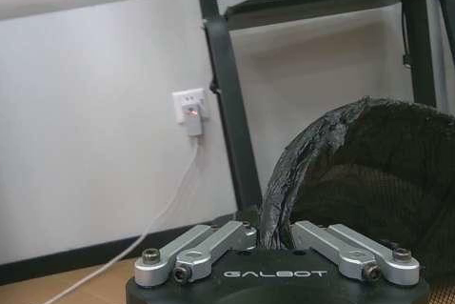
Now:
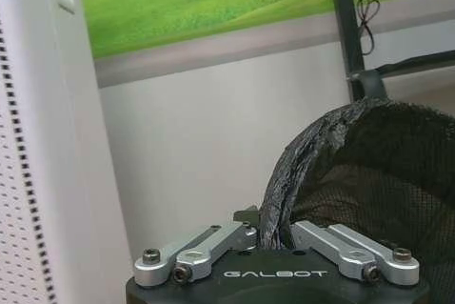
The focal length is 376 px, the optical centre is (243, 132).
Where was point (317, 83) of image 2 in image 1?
[179, 33]
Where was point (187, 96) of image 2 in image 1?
[33, 45]
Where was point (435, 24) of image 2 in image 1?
out of view
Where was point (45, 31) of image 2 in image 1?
out of view
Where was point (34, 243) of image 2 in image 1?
out of view
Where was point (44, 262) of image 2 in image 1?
out of view
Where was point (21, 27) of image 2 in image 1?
out of view
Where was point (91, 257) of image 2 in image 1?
out of view
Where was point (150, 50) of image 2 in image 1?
out of view
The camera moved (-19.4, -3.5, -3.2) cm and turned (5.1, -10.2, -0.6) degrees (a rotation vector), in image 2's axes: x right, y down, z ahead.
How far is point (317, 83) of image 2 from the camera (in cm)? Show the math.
In image 1: (179, 33)
Lens distortion: small
Without the rotation = (179, 33) rotated by (-5.1, 10.2, 0.6) degrees = (248, 69)
Parallax in x = 248 - 317 = -69 px
Pixels from centre = 248 - 243 = 5 px
Depth = (focal length * move right - pixels from centre * move ahead) / parallax = (376 * (-19.4) - 5 * (-3.2)) / (-69) = (-7294.4 - (-16)) / (-69) = -7278.4 / (-69) = 105.5 cm
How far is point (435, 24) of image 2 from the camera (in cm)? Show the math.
In image 1: out of view, so can't triangulate
Depth: about 101.6 cm
